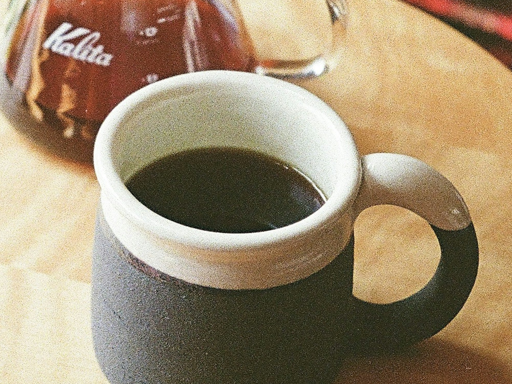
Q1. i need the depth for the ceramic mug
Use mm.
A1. 752 millimeters

